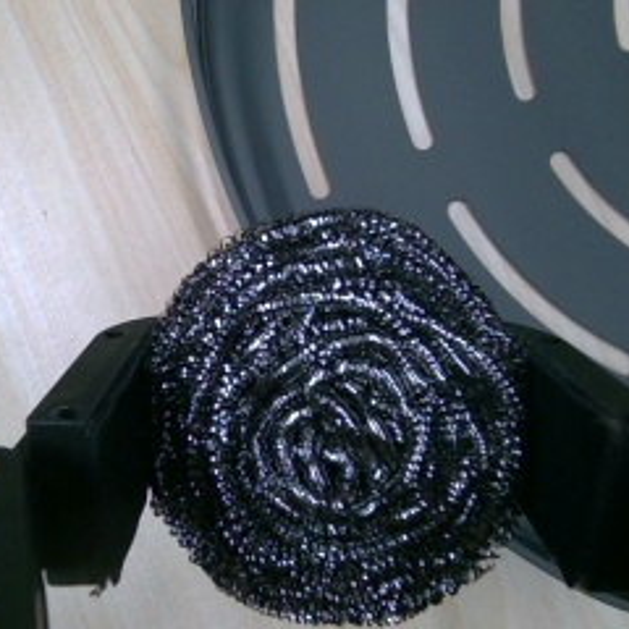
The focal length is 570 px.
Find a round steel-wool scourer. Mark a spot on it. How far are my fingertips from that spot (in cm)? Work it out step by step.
Where the fingertips would meet: at (311, 347), depth ≈ 11.2 cm
Round steel-wool scourer: at (334, 365), depth ≈ 6.6 cm
Forward = object depth − fingertip depth = 6.6 − 11.2 = -4.6 cm
Right of the fingertips ≈ -0.1 cm
Down from the fingertips ≈ -0.1 cm
Total distance = √(forward² + right² + down²) = √((-4.6)² + (-0.1)² + (-0.1)²) = 4.6 cm
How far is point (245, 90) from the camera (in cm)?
20.0
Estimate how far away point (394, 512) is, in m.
0.066
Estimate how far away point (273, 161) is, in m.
0.200
